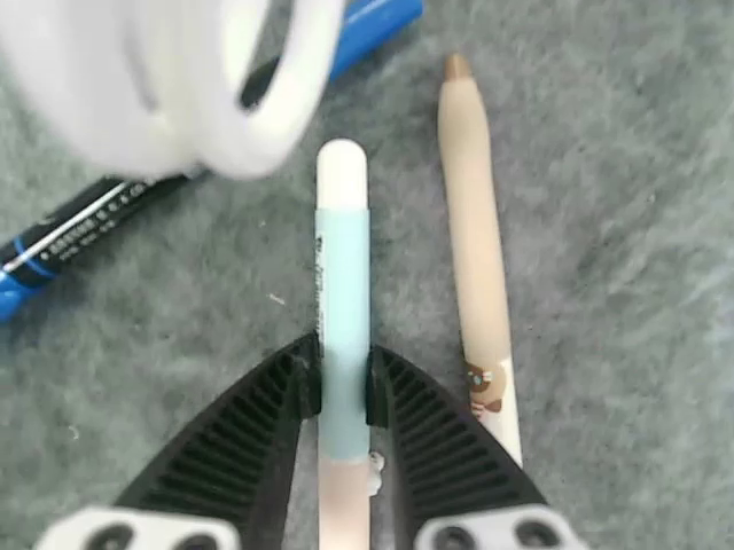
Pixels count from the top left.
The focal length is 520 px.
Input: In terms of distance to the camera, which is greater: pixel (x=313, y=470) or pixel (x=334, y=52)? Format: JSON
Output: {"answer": "pixel (x=313, y=470)"}
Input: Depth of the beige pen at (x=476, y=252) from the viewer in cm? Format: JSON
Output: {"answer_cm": 11.6}
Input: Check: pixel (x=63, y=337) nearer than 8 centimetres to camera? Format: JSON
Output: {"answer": false}
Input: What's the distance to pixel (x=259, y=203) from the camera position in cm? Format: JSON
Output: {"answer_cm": 11.7}
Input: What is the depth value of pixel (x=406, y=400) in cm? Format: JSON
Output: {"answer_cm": 10.7}
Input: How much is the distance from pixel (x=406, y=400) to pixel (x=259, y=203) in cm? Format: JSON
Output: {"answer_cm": 5.5}
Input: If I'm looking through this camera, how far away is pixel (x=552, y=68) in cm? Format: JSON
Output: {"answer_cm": 11.6}
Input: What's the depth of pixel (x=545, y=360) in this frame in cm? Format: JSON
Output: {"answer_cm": 12.7}
